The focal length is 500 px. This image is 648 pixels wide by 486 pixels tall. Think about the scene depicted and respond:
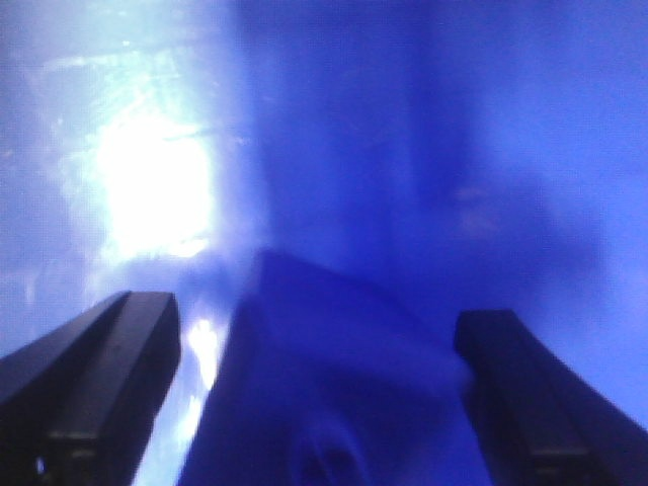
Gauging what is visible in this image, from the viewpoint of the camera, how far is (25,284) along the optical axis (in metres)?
0.155

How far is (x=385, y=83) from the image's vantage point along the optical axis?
0.161m

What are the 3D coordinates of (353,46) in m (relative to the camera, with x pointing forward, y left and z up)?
(0.159, -0.013, 0.055)

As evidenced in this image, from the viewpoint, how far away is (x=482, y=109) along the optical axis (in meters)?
0.164

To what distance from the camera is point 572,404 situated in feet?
0.251

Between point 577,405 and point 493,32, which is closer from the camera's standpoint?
point 577,405

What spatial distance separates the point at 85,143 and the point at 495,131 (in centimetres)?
13.0

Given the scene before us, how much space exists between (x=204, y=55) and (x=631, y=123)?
0.141m

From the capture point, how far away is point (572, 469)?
67 mm

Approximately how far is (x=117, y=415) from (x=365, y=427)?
0.042 metres

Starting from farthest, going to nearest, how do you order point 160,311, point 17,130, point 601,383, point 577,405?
point 601,383 > point 17,130 > point 160,311 > point 577,405

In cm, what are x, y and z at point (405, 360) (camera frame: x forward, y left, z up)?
(9.4, -1.7, -2.6)

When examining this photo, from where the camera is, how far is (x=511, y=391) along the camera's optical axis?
81 mm

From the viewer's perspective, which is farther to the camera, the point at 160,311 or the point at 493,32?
the point at 493,32

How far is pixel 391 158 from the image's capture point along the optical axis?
0.536 ft

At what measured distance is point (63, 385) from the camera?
0.077 metres

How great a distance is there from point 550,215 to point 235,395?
12.5 centimetres

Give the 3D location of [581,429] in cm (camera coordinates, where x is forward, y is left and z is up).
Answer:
(7.1, -3.8, -3.0)

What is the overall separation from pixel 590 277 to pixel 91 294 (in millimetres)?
163

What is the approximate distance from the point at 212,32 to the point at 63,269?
3.40 inches

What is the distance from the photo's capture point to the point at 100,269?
0.157m

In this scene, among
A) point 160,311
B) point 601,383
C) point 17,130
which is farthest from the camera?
point 601,383

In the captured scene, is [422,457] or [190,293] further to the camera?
[190,293]
